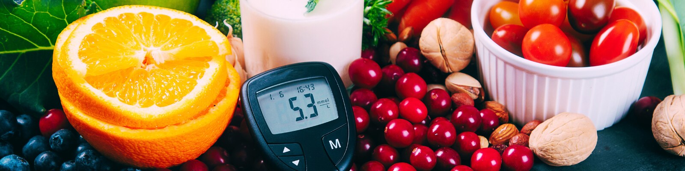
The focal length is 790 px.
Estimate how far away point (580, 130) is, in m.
0.400
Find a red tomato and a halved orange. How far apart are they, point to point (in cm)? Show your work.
Red tomato: pixel (546, 46), depth ≈ 40.0 cm
Halved orange: pixel (141, 66), depth ≈ 38.2 cm
Difference across the image ≈ 20.2 cm
Depth difference = 40.0 − 38.2 = 1.8 cm
Straight-line distance = √(difference across the image² + depth difference²) = √(20.2² + 1.8²) = 20.3 cm
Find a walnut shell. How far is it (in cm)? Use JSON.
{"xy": [564, 140], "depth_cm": 39.7}
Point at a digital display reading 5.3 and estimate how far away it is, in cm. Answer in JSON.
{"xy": [297, 105], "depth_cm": 39.2}
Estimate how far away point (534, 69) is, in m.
0.405
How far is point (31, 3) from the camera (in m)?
0.415
